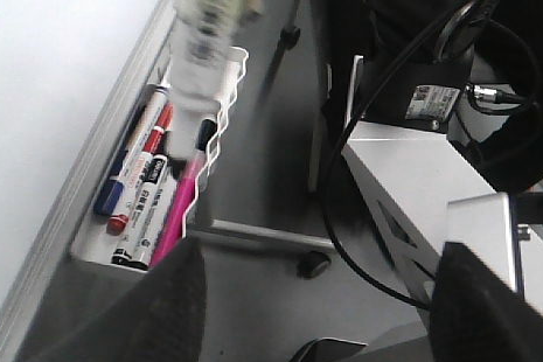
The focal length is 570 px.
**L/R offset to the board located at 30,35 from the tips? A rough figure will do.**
0.17 m to the left or so.

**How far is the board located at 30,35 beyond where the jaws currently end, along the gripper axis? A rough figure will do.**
Roughly 0.25 m ahead of the tips.

